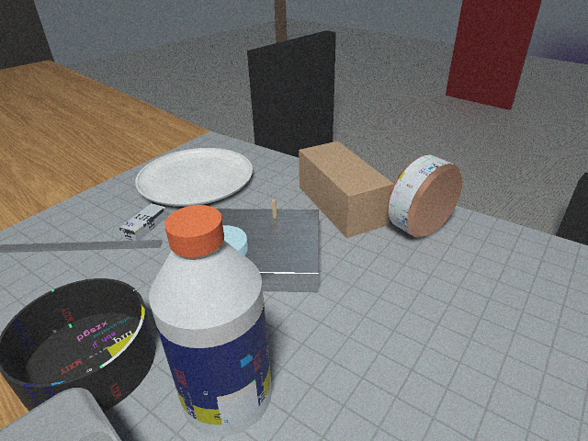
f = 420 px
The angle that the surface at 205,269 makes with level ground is 57°.
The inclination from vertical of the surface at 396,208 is 2°.
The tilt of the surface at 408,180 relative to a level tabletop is 45°.
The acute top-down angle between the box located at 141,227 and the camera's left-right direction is 66°.
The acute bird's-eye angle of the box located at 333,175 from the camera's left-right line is 66°.
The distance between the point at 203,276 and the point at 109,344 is 7 inches.
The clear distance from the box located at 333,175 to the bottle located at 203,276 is 7 inches.
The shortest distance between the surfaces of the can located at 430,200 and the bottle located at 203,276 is 8 inches.
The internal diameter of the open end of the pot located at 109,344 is 4 inches.
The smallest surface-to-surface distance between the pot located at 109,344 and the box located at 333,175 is 9 inches.
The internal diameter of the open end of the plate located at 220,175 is 6 inches.
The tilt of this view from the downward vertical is 55°.
